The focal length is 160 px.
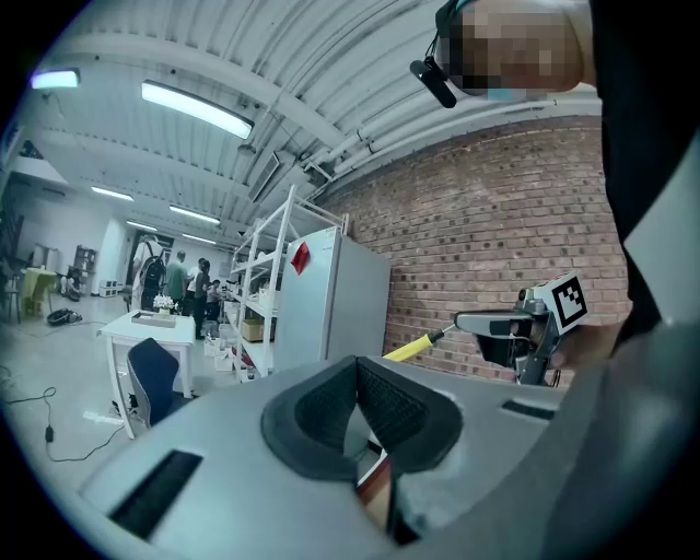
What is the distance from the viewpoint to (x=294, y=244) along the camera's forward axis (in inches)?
39.85

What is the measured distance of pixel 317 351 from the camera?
68.8 centimetres

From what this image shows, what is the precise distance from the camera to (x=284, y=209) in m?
1.13

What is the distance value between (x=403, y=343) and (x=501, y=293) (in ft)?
2.21

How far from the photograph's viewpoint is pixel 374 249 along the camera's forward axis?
4.428 feet

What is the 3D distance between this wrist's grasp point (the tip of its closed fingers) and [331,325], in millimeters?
659

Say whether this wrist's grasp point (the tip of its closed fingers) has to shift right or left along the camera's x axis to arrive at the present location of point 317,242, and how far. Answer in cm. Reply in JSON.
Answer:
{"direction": "left", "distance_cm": 18.4}

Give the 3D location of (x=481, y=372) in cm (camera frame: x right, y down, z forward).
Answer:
(70.3, 51.7, 68.5)

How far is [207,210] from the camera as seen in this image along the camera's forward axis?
3.05 meters

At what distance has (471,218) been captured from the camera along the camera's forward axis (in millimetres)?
863

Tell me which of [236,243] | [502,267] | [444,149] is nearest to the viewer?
[502,267]

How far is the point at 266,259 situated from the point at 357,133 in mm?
1275

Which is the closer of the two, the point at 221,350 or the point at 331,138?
the point at 331,138

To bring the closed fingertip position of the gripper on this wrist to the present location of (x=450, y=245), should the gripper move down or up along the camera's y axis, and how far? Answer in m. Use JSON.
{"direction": "up", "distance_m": 0.255}

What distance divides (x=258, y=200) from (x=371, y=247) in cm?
220.4

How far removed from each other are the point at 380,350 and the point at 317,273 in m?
0.67

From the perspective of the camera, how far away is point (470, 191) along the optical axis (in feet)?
2.87

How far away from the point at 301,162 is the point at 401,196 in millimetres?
1340

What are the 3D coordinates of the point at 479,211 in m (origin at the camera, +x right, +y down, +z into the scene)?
(0.788, -0.407, 0.832)

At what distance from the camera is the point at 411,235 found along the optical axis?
1140 millimetres

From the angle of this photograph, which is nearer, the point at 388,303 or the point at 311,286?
the point at 311,286

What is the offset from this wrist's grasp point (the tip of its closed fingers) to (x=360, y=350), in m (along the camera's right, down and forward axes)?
(0.039, 0.361, 0.775)

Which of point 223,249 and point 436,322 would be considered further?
point 223,249

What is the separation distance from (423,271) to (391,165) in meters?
1.10

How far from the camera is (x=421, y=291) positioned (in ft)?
3.37

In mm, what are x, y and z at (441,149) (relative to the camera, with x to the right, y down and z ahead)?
(727, -1047, 1047)

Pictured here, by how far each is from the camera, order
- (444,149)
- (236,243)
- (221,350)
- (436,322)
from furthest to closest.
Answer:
(236,243) → (221,350) → (444,149) → (436,322)
